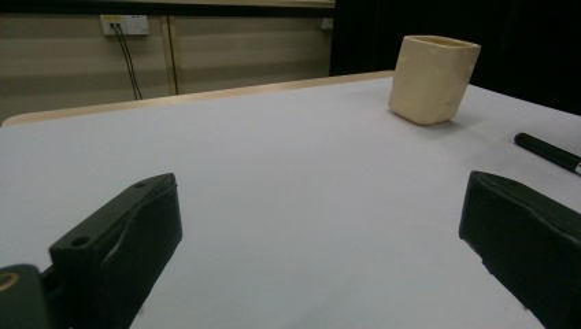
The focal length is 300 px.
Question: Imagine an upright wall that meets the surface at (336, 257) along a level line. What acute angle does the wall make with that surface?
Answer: ~90 deg

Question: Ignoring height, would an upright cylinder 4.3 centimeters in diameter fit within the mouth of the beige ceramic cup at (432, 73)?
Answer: Yes

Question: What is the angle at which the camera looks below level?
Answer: ~32 deg

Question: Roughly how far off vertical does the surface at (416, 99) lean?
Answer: ~3 deg

